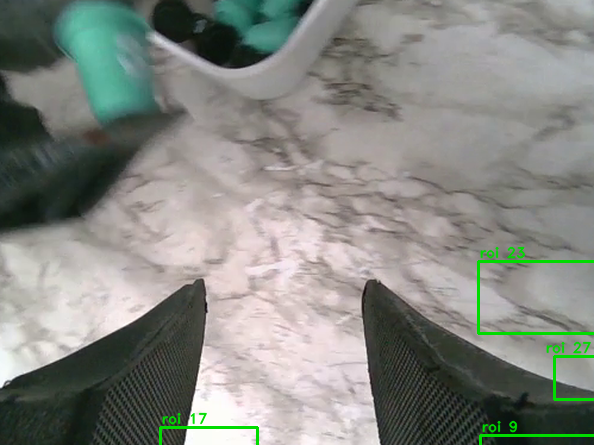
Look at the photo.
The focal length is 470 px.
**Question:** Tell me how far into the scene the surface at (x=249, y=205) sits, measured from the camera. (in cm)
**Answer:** 37.7 cm.

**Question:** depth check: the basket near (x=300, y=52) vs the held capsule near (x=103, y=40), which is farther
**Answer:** The basket.

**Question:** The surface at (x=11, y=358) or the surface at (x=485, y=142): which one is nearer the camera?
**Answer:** The surface at (x=485, y=142).

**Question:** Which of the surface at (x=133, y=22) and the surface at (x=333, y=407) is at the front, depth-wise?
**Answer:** The surface at (x=133, y=22).

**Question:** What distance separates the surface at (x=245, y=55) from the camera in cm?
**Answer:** 36.6 cm.

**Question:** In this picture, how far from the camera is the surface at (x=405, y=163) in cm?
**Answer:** 35.4 cm.

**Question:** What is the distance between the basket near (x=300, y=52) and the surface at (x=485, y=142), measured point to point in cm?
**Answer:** 15.1 cm.

